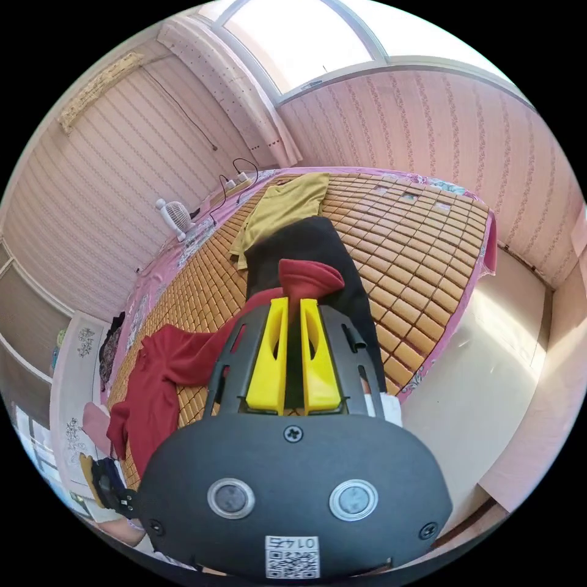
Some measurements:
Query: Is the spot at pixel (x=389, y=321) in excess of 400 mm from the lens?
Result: nope
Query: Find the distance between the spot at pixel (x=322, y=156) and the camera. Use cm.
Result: 90.8 cm
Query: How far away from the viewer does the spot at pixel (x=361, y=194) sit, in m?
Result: 0.318 m
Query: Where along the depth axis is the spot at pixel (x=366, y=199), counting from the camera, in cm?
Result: 30.5 cm
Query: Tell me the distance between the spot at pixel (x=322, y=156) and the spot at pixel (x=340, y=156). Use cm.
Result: 15.6 cm
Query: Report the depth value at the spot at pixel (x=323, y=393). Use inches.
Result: 2.4 in
